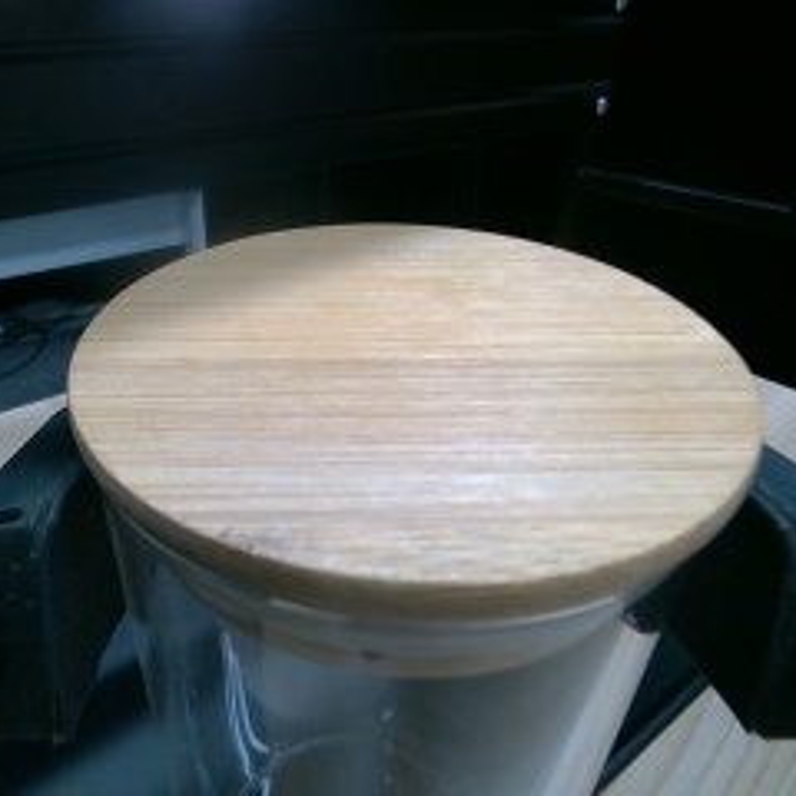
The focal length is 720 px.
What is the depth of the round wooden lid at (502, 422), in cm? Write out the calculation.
Physical size ≈ 6.8 cm
Edge pixels: (74, 422), (761, 422)
Size in the image = 761 - 74 = 687 px
Depth = focal length * physical size / size in the image = 720 * 6.8 / 687 = 7.1 cm
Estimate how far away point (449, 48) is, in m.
0.307
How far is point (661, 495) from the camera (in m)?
0.063
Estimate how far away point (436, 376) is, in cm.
7.7
